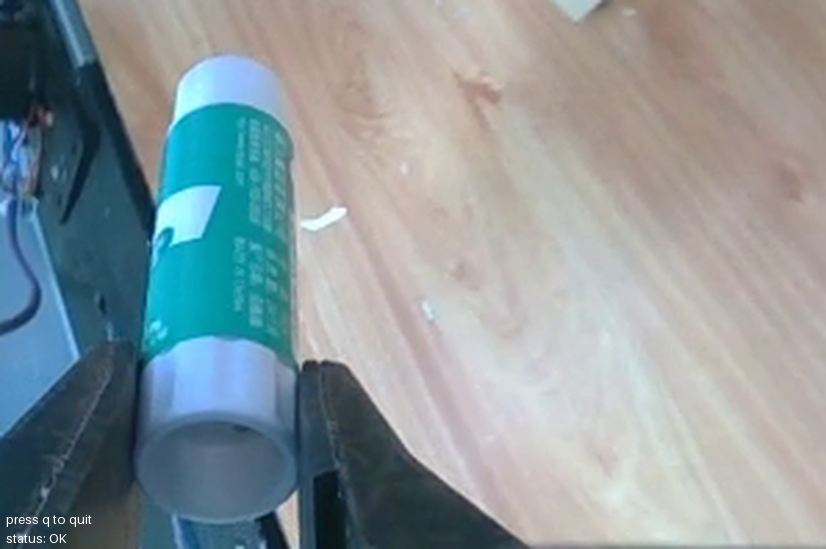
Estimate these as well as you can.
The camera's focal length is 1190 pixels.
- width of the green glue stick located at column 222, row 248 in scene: 0.018 m
